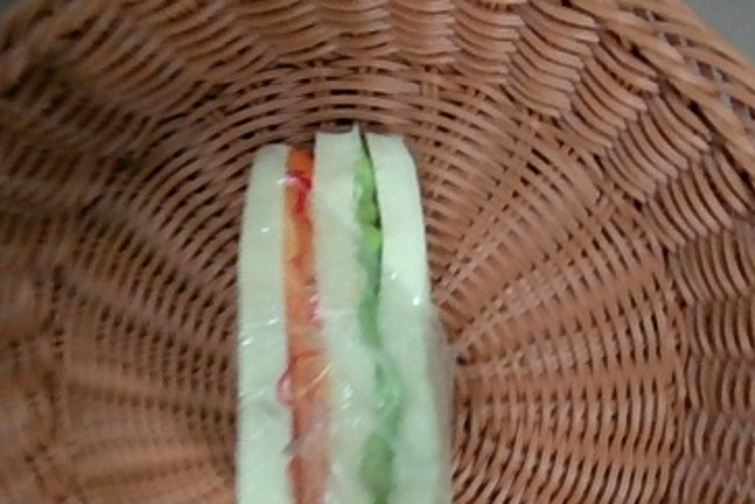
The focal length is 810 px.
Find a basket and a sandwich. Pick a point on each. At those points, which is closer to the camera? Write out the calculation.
Basket: pixel (670, 380), depth ≈ 25.5 cm
Sandwich: pixel (339, 420), depth ≈ 21.2 cm
Depths: 21.2 < 25.5
Closer to the camera: sandwich
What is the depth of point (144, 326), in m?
0.259
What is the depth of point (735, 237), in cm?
22.6
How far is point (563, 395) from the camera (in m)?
0.261
